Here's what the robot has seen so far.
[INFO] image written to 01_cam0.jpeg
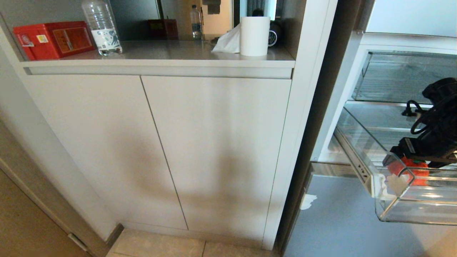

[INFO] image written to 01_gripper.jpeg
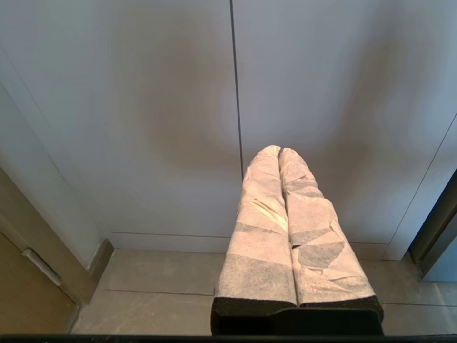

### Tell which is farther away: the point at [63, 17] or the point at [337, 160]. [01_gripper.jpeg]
The point at [337, 160]

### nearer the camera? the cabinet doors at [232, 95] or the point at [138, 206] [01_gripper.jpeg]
The cabinet doors at [232, 95]

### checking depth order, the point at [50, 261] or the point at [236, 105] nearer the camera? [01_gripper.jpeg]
The point at [236, 105]

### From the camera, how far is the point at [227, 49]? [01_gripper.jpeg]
58 cm

